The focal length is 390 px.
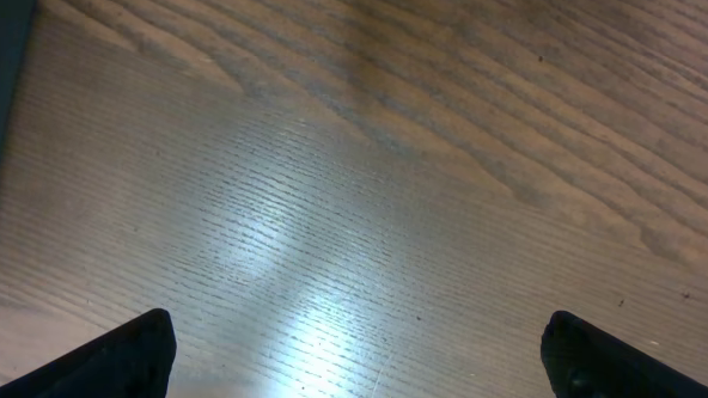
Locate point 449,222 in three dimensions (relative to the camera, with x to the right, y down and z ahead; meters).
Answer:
(0.056, 0.014, 0.228)

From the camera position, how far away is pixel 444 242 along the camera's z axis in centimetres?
23.1

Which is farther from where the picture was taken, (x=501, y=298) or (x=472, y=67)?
(x=501, y=298)

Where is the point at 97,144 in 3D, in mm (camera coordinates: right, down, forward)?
(-147, -32, 222)

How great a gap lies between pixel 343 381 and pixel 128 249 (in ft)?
0.537

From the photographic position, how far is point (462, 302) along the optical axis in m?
0.243

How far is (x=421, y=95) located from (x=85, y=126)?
190 mm

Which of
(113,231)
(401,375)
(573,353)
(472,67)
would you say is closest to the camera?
(573,353)

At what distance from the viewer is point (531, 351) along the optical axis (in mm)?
251

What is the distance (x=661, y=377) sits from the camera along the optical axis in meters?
0.062

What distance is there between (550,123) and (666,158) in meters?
0.069

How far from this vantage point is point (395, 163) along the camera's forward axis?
21.9cm

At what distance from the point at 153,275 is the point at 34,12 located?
0.159m

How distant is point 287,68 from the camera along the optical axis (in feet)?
0.676

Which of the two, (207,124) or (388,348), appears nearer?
(207,124)

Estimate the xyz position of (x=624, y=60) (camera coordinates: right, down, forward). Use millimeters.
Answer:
(141, -72, 199)

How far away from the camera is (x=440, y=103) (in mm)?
208

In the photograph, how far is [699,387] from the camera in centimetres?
6.0

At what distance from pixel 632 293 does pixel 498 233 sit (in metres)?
0.095

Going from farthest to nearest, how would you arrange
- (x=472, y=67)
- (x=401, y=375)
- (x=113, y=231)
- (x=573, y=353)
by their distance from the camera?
(x=401, y=375)
(x=113, y=231)
(x=472, y=67)
(x=573, y=353)

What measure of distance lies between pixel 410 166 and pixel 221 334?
0.538 feet

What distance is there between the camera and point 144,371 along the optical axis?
88mm

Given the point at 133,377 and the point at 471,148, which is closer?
the point at 133,377
